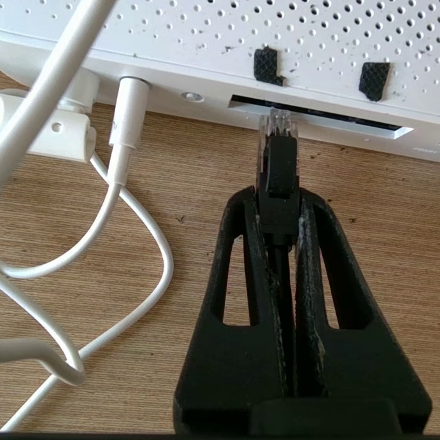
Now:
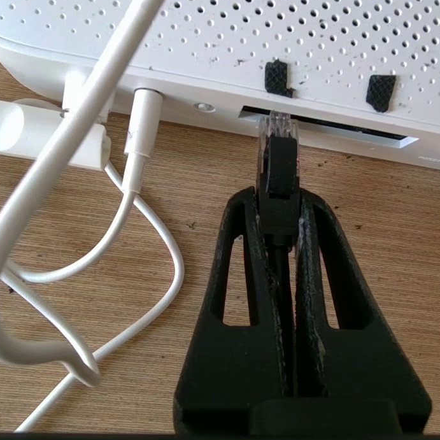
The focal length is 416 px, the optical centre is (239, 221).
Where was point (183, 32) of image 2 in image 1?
[169, 17]
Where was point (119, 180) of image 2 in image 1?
[105, 172]
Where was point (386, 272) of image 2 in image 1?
[381, 267]
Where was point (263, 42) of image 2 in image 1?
[252, 28]
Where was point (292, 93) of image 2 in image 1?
[282, 82]
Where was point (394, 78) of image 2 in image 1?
[388, 66]
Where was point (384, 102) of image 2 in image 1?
[377, 91]
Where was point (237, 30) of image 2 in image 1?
[225, 15]
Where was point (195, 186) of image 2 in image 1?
[184, 179]
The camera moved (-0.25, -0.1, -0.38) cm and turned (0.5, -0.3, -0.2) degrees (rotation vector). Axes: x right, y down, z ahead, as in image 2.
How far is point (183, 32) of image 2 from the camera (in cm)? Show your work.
Match in image 1: (169, 17)
Lens distortion: small
Without the rotation = (169, 17) rotated by (-0.5, 0.3, 0.2) degrees = (172, 21)
Parallax in x = 172 - 183 = -11 px
Pixels from centre = 172 - 239 = -67 px
Depth = (focal length * move right - pixels from centre * move ahead) / parallax = (416 * (-0.25) - (-67) * (-0.38)) / (-11) = (-104 - 25.46) / (-11) = -129.46 / (-11) = 11.8 cm
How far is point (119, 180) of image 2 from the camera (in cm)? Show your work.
Match in image 1: (105, 172)
Lens distortion: small
Without the rotation = (105, 172) rotated by (-0.5, 0.3, 0.2) degrees = (108, 175)
Parallax in x = 108 - 119 = -11 px
Pixels from centre = 108 - 239 = -131 px
Depth = (focal length * move right - pixels from centre * move ahead) / parallax = (416 * (-0.25) - (-131) * (-0.38)) / (-11) = (-104 - 49.78) / (-11) = -153.78 / (-11) = 14.0 cm
